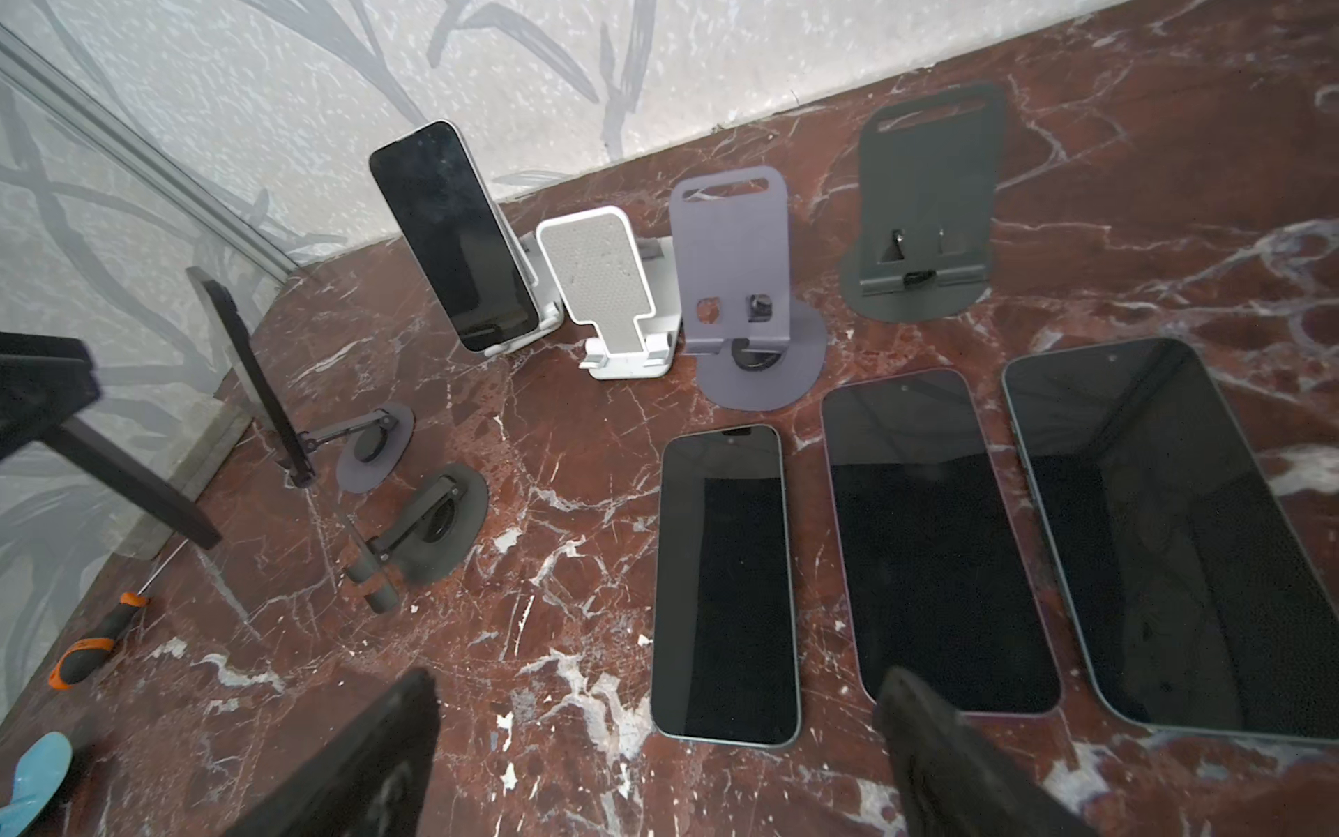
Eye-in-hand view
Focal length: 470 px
* **the flat phones range from camera:** 24.2 centimeters.
* **the flat phones width, estimated:** 7.0 centimeters.
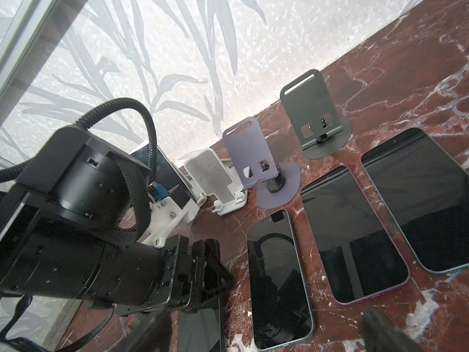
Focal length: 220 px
* **the purple stand located at column 256, row 158 range from camera:** 29.6 centimeters.
